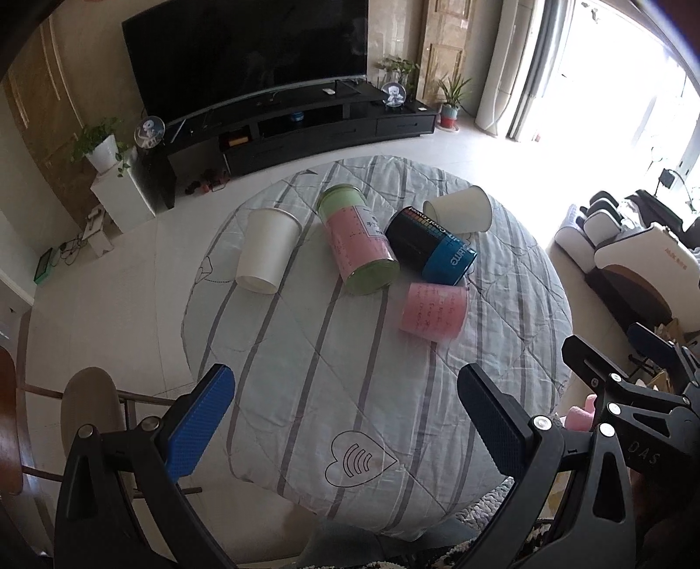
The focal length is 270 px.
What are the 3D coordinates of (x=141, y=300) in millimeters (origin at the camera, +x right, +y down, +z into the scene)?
(-1053, 65, 1119)

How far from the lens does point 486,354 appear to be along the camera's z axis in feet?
0.944

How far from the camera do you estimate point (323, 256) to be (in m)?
0.357

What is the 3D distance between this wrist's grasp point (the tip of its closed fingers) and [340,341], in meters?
0.170

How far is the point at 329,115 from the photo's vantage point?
1516 mm

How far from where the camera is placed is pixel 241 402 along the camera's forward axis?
0.258 m

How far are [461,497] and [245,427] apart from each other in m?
0.250

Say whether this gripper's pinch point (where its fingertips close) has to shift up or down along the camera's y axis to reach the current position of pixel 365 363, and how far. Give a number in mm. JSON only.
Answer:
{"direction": "down", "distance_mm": 48}

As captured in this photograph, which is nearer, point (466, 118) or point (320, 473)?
point (320, 473)

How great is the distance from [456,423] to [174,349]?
3.821ft

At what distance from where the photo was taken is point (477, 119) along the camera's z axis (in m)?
2.052

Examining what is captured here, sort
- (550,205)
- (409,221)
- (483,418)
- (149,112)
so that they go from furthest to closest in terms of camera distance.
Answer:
(550,205) → (149,112) → (409,221) → (483,418)

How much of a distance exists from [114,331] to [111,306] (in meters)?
0.170

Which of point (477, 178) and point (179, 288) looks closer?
point (179, 288)

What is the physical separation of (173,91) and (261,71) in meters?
0.551

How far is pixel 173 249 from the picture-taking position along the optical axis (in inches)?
50.37

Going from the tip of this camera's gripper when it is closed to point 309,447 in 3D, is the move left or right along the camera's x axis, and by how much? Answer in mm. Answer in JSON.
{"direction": "left", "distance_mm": 35}

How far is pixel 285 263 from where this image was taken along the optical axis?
1.037ft

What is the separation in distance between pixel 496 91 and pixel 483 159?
830 millimetres

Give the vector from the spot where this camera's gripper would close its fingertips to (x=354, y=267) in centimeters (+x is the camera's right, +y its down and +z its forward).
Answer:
(1.2, -5.7, 15.6)

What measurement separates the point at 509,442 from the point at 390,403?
0.213m

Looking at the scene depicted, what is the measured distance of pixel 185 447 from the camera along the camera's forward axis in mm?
64

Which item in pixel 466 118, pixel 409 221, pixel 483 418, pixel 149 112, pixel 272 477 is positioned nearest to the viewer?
pixel 483 418

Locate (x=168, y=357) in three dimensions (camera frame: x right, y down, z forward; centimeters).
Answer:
(-77.6, 30.7, 98.5)

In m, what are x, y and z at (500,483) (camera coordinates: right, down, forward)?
(0.185, 0.230, 0.213)

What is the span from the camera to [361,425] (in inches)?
9.89

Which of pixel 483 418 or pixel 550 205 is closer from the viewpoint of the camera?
pixel 483 418
